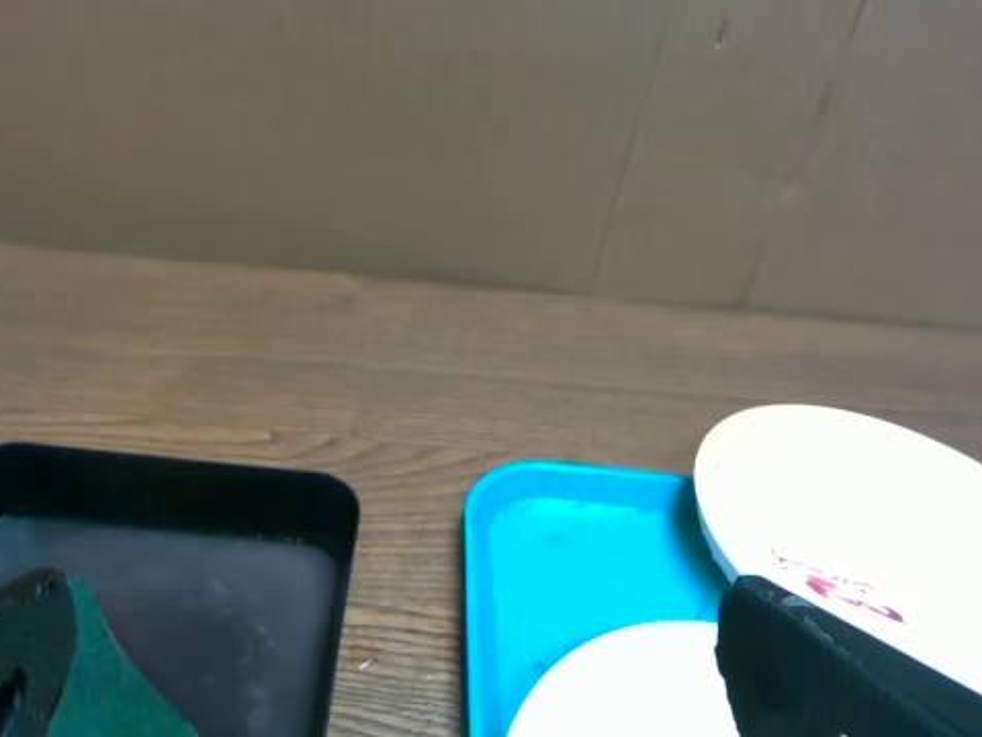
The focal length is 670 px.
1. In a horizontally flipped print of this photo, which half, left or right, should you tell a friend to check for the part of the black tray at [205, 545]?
Right.
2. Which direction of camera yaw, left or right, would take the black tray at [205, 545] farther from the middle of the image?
Right.
